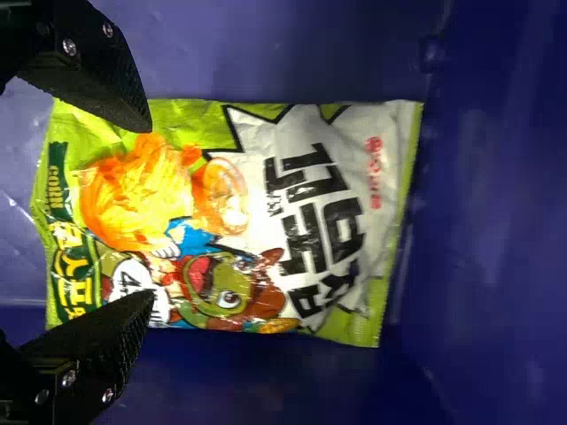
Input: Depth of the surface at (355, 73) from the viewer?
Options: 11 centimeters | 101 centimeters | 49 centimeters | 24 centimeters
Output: 24 centimeters
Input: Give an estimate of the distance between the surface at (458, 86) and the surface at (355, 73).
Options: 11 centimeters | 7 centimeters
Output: 7 centimeters
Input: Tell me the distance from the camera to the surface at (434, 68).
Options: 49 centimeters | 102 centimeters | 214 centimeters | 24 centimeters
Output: 24 centimeters
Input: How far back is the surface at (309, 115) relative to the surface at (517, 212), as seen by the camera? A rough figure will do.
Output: 5 centimeters
